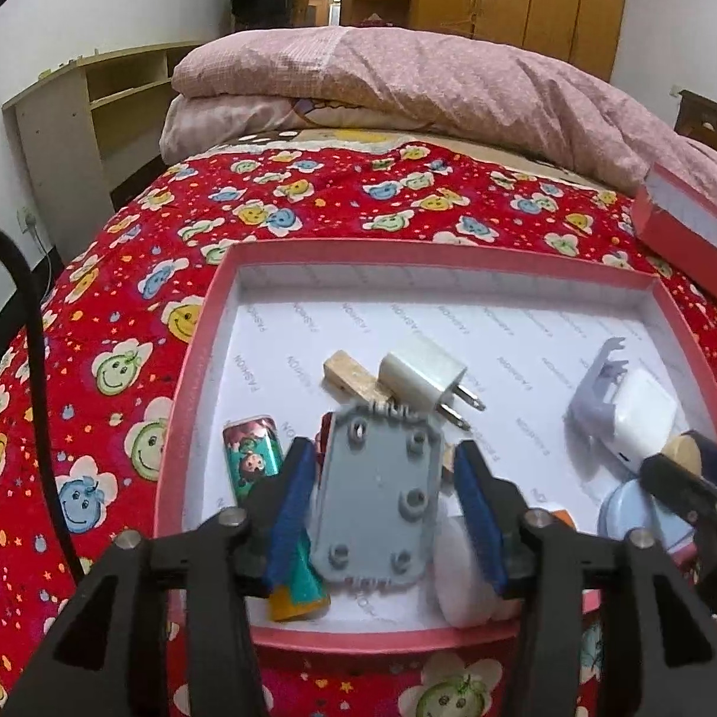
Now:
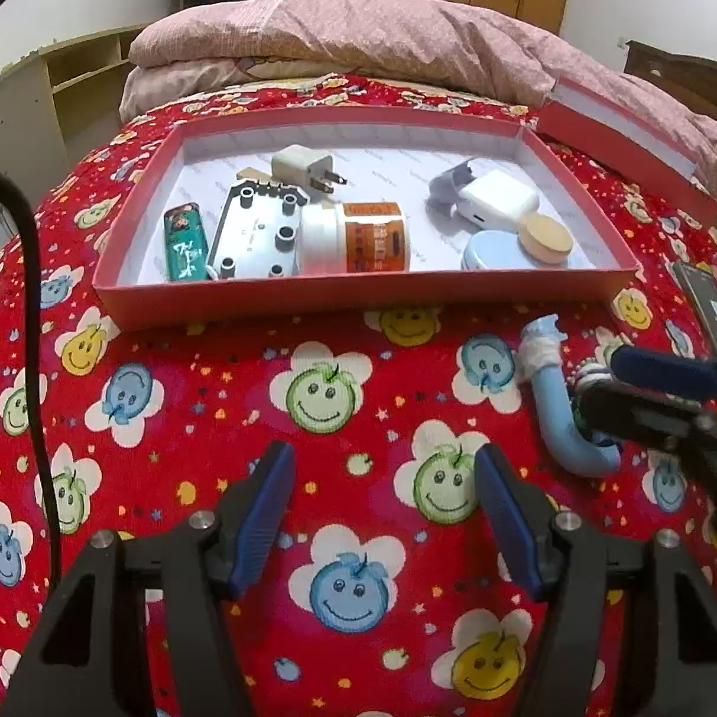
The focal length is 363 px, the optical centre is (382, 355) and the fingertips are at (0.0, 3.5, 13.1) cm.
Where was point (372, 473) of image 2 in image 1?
out of view
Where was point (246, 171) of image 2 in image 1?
[341, 360]
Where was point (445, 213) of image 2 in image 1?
[585, 439]
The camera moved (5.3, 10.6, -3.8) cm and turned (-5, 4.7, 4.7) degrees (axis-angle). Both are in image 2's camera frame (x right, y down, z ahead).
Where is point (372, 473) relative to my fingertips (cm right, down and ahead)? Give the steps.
Match in image 1: out of view, so can't triangulate
Estimated depth ≈ 12.7 cm
Right of the camera ≈ -0.4 cm
Down from the camera ≈ 4.3 cm
From the fingertips = (right, down, depth) − fingertips = (-0.4, 4.3, 12.7) − (0.0, 3.5, 13.1) = (-0.4, 0.8, -0.4) cm
If I closed now, would that point be between the fingertips? yes
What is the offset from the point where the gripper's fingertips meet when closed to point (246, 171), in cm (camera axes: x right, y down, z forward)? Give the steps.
Match in image 1: (341, 360)
Lens distortion: too large to triangulate
Estimated depth ≈ 19.7 cm
Right of the camera ≈ -8.6 cm
Down from the camera ≈ -11.7 cm
From the fingertips = (right, down, depth) − fingertips = (-8.6, -11.7, 19.7) − (0.0, 3.5, 13.1) = (-8.6, -15.2, 6.6) cm
If I closed now, would that point be between the fingertips? no
